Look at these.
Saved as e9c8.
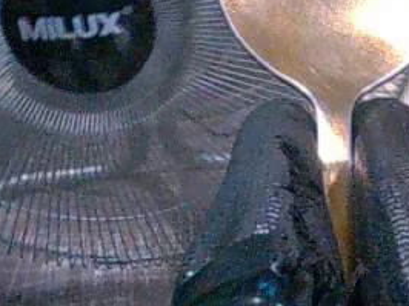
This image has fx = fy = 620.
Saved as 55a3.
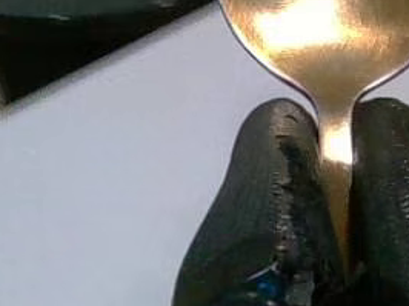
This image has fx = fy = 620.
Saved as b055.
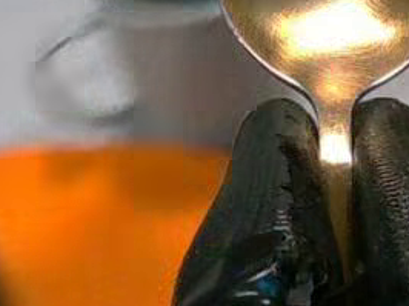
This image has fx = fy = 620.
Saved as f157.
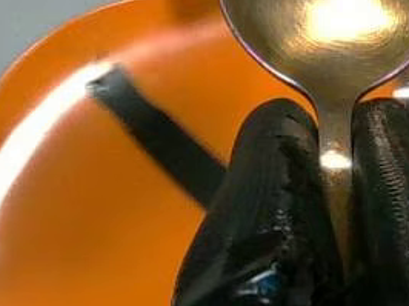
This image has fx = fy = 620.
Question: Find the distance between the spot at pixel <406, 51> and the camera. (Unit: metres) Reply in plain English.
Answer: The camera is 0.108 meters from the spot at pixel <406, 51>.

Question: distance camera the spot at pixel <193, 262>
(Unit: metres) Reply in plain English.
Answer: Roughly 0.070 meters from the viewpoint.

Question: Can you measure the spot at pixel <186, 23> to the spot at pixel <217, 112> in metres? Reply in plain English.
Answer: Around 0.041 meters, point to point.

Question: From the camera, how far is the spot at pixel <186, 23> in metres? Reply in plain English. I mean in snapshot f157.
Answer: 0.242 meters from the camera.

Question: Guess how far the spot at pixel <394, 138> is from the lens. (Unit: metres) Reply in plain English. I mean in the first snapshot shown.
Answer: Close to 0.077 meters.

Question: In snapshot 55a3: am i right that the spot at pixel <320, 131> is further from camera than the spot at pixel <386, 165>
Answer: yes

